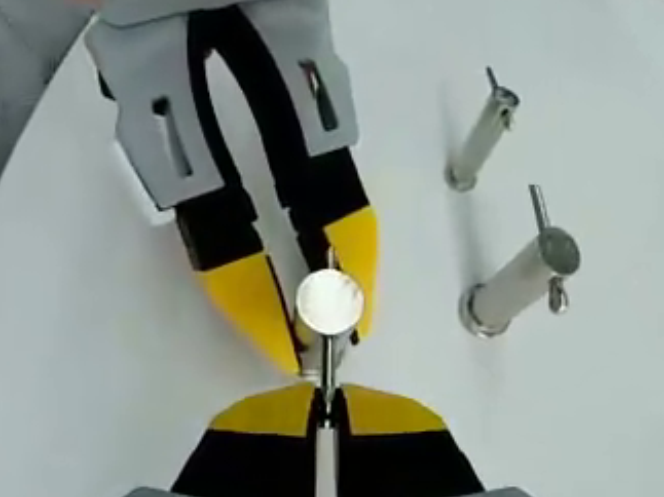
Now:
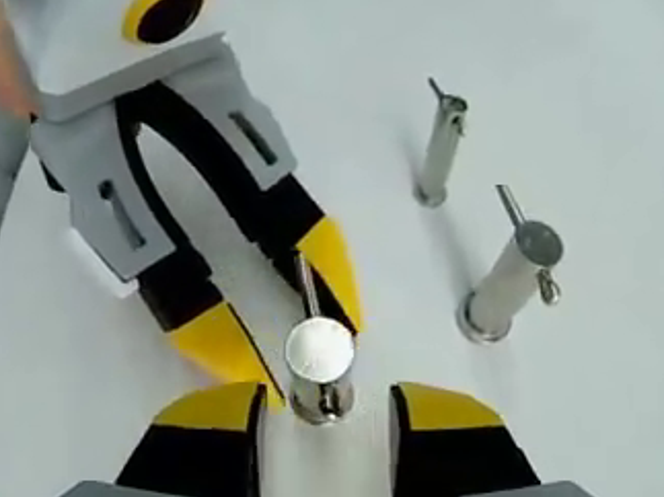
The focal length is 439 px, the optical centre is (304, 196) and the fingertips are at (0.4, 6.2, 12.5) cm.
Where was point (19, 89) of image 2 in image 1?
out of view
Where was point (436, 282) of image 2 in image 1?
[448, 266]
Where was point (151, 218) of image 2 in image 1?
[204, 148]
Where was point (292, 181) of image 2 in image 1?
[346, 156]
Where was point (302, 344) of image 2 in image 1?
[312, 292]
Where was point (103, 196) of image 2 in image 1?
[157, 113]
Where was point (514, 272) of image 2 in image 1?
[527, 273]
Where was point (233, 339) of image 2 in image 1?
[264, 295]
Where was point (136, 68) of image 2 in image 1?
out of view
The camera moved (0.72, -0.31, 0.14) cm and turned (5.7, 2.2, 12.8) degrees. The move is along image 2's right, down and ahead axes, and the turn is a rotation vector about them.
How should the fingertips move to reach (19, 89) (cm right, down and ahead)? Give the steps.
In image 1: out of view, so can't triangulate
Depth: about 13.5 cm
Right of the camera: about -10.6 cm
Down from the camera: about -4.0 cm
From the fingertips = (right, down, depth) - fingertips = (-10.6, -4.0, 13.5) - (0.4, 6.2, 12.5) = (-11.0, -10.2, 1.0) cm
Between the fingers? no
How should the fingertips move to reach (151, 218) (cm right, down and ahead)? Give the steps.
In image 1: (204, 148)
Lens distortion: too large to triangulate
Depth: about 13.9 cm
Right of the camera: about -5.1 cm
Down from the camera: about 0.7 cm
From the fingertips = (right, down, depth) - fingertips = (-5.1, 0.7, 13.9) - (0.4, 6.2, 12.5) = (-5.5, -5.5, 1.4) cm
Between the fingers? no
